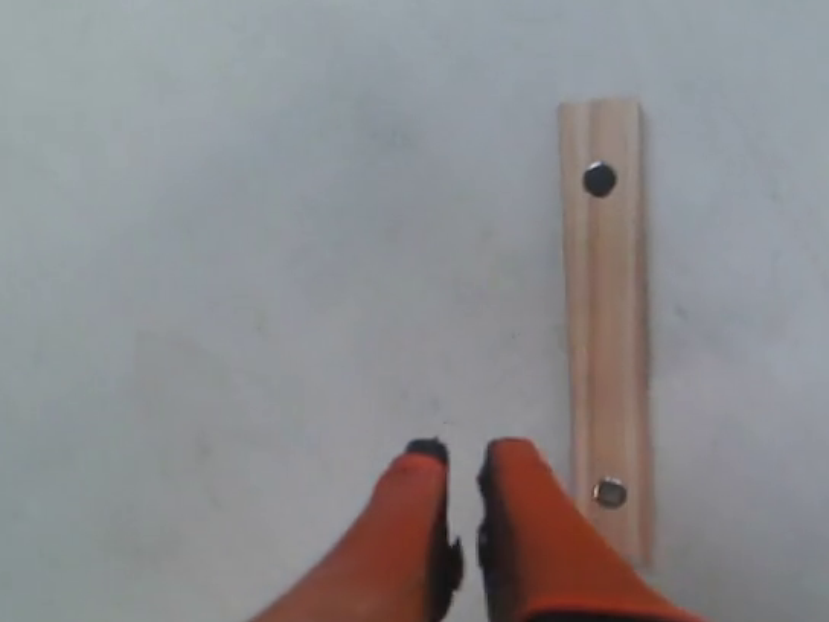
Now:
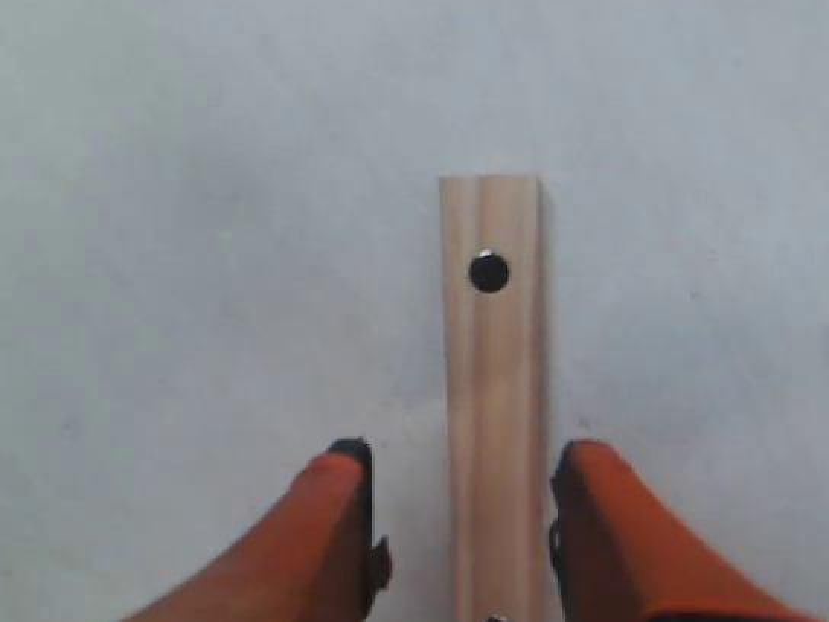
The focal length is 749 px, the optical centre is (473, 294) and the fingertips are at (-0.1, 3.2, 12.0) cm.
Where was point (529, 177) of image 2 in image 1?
[631, 100]
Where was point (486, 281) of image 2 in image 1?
[597, 187]
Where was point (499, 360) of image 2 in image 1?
[608, 253]
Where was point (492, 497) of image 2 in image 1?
[604, 377]
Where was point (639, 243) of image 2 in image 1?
[724, 152]
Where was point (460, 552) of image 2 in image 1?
[578, 425]
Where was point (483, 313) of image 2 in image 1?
[595, 214]
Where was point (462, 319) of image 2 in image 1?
[577, 220]
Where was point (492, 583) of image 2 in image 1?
[605, 450]
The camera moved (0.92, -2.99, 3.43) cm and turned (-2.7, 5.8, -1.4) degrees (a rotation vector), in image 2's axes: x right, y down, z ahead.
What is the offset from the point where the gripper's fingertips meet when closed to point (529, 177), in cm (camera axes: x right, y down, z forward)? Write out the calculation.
Match in image 1: (631, 100)
Lens distortion: small
Without the rotation = (631, 100) rotated by (2.7, -5.8, 1.4) degrees = (560, 68)
Shift in y = 68 - 177 = -109 px
Pixels from centre = 68 - 294 = -226 px
Depth = (focal length × move down - pixels from centre × move ahead) / shift = (749 × (-2.99) - (-226) × 3.43) / (-109) = (-2239.51 - (-775.18)) / (-109) = -1464.33 / (-109) = 13.4 cm
Right of the camera = (x - centre x) × depth / focal length = (529 - 473) × 13.4 / 749 = 1.0 cm
Down from the camera = (y - centre y) × depth / focal length = (177 - 294) × 13.4 / 749 = -2.1 cm
Offset = (right, down, depth) - fingertips = (1.0, -2.1, 13.4) - (-0.1, 3.2, 12.0) = (1.1, -5.3, 1.4) cm
Between the fingers? no
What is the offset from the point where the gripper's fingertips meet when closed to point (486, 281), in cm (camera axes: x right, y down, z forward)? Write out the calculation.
Match in image 1: (597, 187)
Lens distortion: small
Without the rotation = (597, 187) rotated by (2.7, -5.8, 1.4) degrees = (524, 154)
Shift in y = 154 - 281 = -127 px
Pixels from centre = 154 - 294 = -140 px
Depth = (focal length × move down - pixels from centre × move ahead) / shift = (749 × (-2.99) - (-140) × 3.43) / (-127) = (-2239.51 - (-480.2)) / (-127) = -1759.31 / (-127) = 13.9 cm
Right of the camera = (x - centre x) × depth / focal length = (486 - 473) × 13.9 / 749 = 0.2 cm
Down from the camera = (y - centre y) × depth / focal length = (281 - 294) × 13.9 / 749 = -0.2 cm
Offset = (right, down, depth) - fingertips = (0.2, -0.2, 13.9) - (-0.1, 3.2, 12.0) = (0.3, -3.4, 1.9) cm
Between the fingers? no
